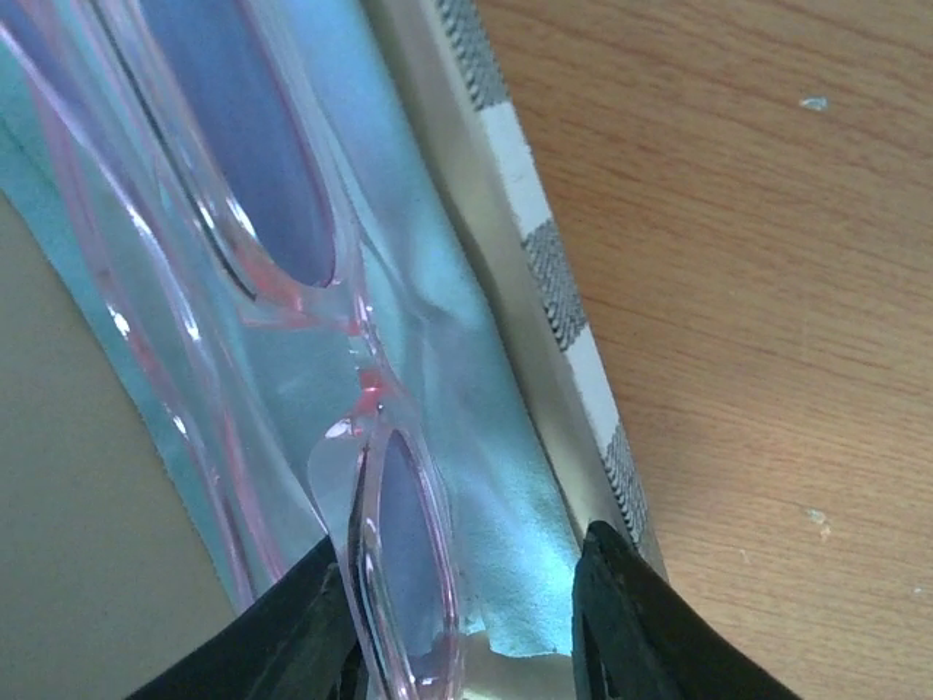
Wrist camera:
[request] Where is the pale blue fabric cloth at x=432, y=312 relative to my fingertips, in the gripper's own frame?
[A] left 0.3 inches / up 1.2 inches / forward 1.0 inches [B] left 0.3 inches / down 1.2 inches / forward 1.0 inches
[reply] A
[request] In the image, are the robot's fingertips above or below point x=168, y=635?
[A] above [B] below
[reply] A
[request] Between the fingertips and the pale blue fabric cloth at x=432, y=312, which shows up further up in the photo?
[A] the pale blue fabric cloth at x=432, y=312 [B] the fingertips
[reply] A
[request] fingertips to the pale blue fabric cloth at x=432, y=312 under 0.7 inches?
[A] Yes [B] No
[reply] B
